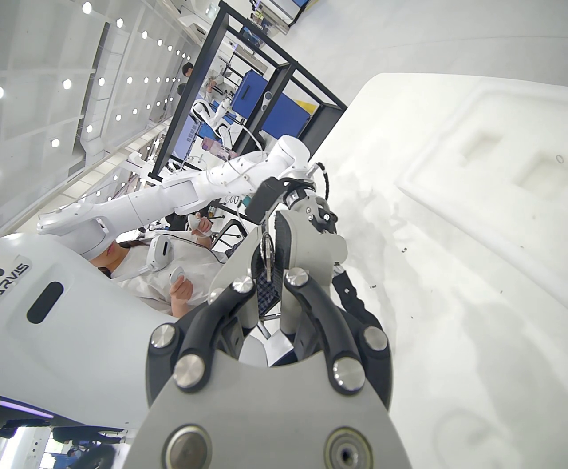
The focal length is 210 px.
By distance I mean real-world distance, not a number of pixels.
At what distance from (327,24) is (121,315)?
4237mm

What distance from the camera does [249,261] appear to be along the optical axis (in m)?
0.101

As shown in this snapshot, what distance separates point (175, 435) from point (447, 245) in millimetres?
367

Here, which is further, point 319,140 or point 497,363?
point 319,140

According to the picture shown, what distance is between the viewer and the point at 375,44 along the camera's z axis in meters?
1.758

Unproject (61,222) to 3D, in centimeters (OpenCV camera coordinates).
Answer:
(-43.5, -0.9, 40.3)

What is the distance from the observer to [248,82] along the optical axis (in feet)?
5.478

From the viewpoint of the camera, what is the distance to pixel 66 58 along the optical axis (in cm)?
285.4

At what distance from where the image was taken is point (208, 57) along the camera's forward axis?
0.823 metres

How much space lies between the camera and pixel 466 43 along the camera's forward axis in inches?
39.71

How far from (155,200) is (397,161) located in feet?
1.836

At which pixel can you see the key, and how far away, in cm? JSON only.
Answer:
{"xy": [267, 255], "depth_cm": 11.1}

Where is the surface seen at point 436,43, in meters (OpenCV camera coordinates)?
(0.991, -1.138, 1.182)

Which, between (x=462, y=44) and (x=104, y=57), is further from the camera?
(x=104, y=57)

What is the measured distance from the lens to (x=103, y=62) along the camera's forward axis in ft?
11.658

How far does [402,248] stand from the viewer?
0.349 metres

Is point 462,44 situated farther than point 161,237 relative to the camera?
Yes

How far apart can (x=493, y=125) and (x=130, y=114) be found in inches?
260.82
